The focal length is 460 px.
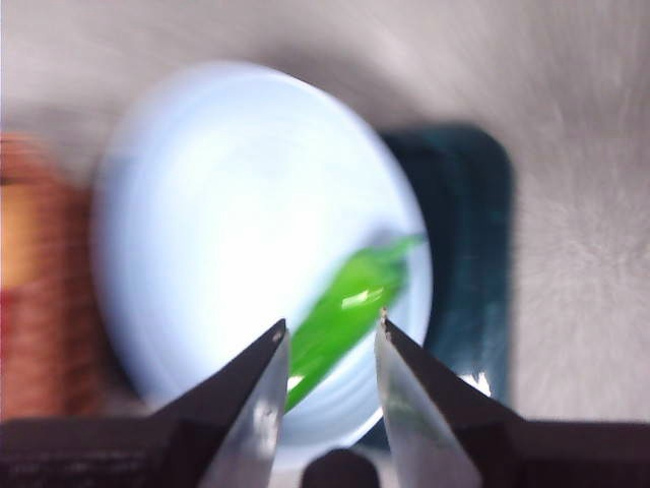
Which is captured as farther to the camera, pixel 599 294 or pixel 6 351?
pixel 6 351

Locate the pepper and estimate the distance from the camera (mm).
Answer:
(350, 311), 204 mm

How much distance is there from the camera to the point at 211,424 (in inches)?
2.89

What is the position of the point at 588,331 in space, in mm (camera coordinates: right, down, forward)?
(106, 37, 191)

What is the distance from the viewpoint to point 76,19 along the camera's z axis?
32.6cm

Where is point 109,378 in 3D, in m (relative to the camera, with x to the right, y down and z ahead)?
(-0.163, 0.099, 0.336)

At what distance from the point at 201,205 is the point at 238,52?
9.1 cm

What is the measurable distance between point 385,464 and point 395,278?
110mm

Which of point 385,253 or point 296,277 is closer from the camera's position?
point 385,253

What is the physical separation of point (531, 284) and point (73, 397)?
0.953 ft

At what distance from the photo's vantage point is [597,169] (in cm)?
18.5

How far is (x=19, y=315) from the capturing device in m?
0.28

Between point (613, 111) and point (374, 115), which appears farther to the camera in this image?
point (374, 115)

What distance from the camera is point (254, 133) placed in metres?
0.24

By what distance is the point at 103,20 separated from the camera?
313mm

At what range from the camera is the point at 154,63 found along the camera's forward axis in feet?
0.97

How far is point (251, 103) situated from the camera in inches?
9.21

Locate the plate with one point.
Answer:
(223, 223)

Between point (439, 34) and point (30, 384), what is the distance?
0.30 metres
